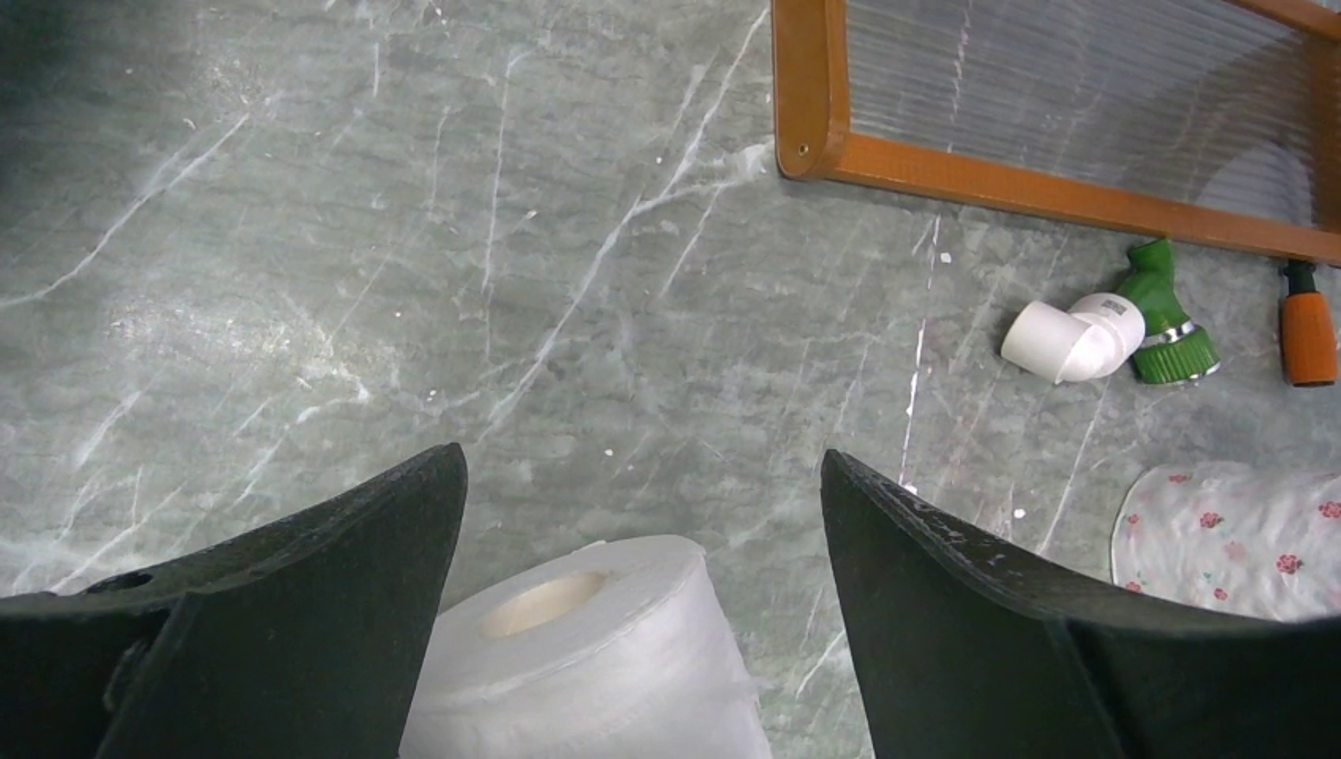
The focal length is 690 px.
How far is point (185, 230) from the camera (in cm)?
22.2
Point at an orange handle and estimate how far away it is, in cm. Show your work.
Location: (1305, 315)
Edges: (1305, 293), (1312, 384)
Size in the image = √((1312 − 1305)² + (384 − 293)²) = 91 px
Actual size ≈ 6.4 cm
Depth = focal length × actual size ÷ size in the image = 690 × 6.4 ÷ 91 = 48.5 cm
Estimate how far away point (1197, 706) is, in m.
0.051
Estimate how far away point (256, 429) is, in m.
0.226
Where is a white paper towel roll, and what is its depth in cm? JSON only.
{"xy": [584, 664], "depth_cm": 16.7}
